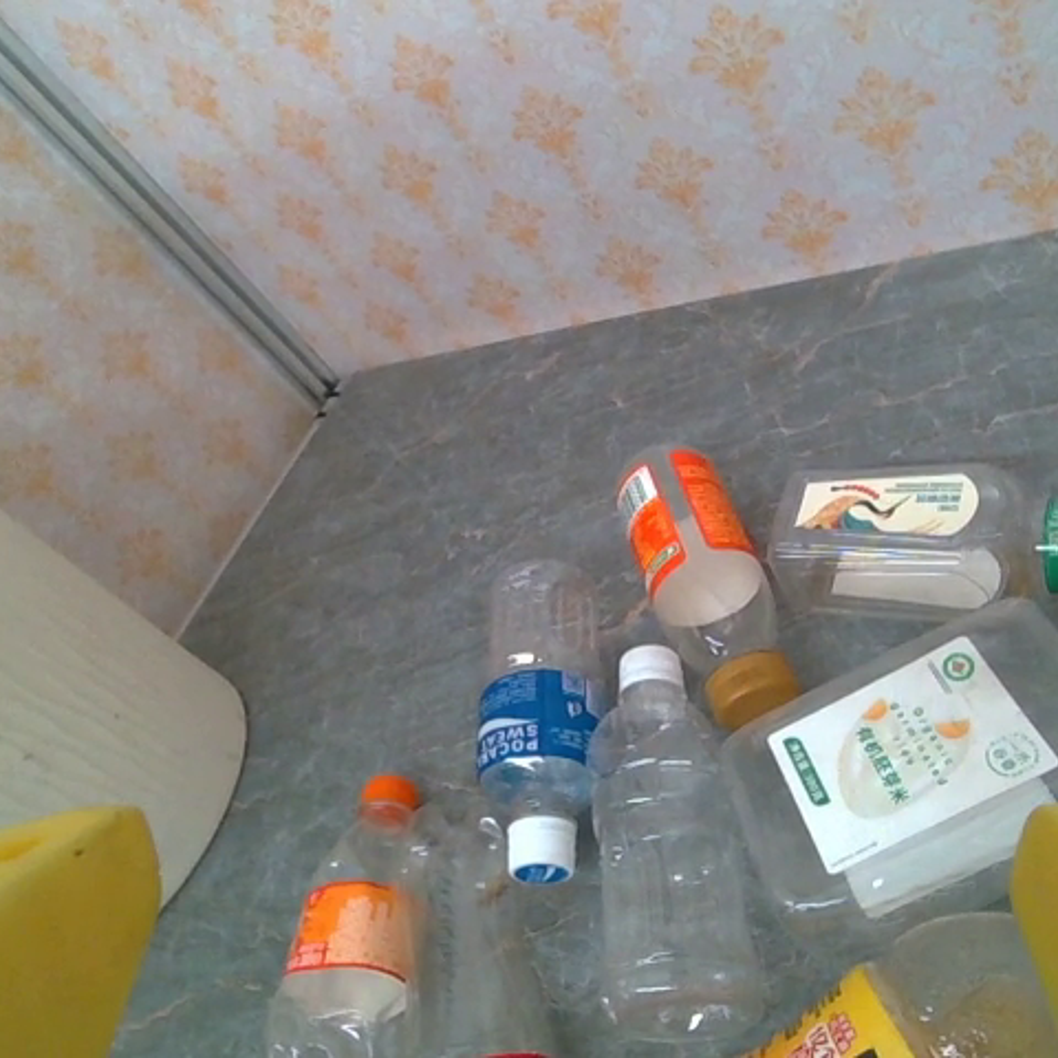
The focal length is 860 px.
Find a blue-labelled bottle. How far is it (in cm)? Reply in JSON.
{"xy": [541, 704], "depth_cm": 40.4}
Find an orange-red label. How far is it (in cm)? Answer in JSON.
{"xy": [355, 920], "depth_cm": 39.4}
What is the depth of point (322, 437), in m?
0.84
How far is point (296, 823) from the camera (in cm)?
52.6
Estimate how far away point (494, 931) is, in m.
0.38
